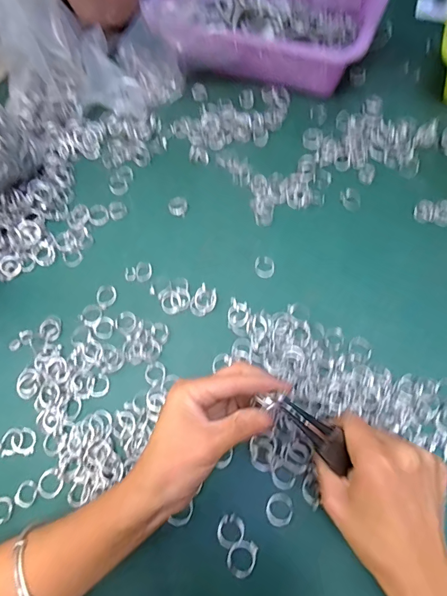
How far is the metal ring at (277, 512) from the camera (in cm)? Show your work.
Edge pixels: (279, 492), (279, 527)
True size ≈ 2.9 cm
Size in the image = 527 - 492 = 35 px
Focal length ≈ 400 px
Distance from the camera = focal length * true size / size in the image = 400 * 2.9 / 35 = 33.1 cm
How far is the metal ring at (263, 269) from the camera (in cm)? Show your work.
Edge pixels: (264, 256), (264, 279)
True size ≈ 2.5 cm
Size in the image = 279 - 256 = 23 px
Distance from the camera = focal length * true size / size in the image = 400 * 2.5 / 23 = 43.5 cm
